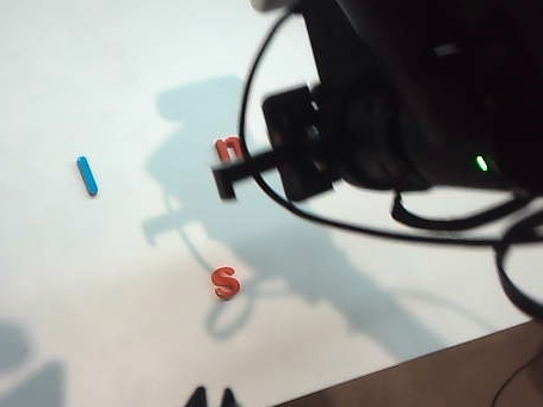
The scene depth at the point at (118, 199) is 16.6 in.
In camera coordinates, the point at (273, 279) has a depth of 17.6 in.
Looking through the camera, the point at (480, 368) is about 54.4 in away.
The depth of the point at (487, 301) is 20.2 in.
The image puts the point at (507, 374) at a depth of 55.2 in.
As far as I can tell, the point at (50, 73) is 17.2 in from the camera.
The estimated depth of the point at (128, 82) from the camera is 18.0 in.
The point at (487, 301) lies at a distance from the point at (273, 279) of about 8.4 in.
